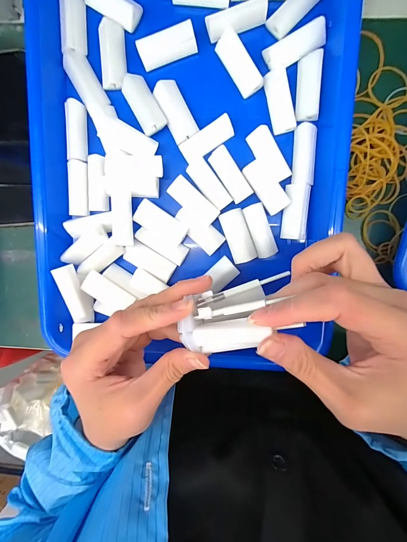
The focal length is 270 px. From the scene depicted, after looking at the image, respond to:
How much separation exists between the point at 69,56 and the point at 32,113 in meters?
0.056

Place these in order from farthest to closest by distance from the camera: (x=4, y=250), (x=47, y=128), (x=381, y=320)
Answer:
(x=4, y=250)
(x=47, y=128)
(x=381, y=320)

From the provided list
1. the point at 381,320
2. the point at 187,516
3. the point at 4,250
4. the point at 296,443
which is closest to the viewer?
the point at 381,320

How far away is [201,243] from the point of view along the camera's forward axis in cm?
23.9

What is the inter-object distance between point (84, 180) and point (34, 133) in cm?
4.8

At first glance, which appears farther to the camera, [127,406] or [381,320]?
[127,406]

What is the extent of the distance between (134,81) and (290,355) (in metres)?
0.236

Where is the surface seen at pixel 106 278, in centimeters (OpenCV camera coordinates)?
(-8.4, 0.7, 23.8)

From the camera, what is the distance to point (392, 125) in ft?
0.737

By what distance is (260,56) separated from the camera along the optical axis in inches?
8.67

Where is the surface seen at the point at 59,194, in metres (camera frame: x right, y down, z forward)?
(-0.124, -0.066, 0.235)

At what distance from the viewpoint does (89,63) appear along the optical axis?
0.751 ft

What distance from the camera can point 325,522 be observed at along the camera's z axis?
155mm

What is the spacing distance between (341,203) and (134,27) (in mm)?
218

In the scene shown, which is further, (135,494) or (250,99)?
(250,99)

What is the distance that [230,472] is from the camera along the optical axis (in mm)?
168

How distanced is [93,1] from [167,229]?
188mm

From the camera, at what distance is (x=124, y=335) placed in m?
0.155

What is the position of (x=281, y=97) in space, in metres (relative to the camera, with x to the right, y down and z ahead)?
(0.062, -0.138, 0.219)

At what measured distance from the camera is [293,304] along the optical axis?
138 millimetres

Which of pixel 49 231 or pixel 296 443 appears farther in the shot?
pixel 49 231

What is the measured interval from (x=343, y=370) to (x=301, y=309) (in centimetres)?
4.4

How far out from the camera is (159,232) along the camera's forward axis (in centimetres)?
23.5
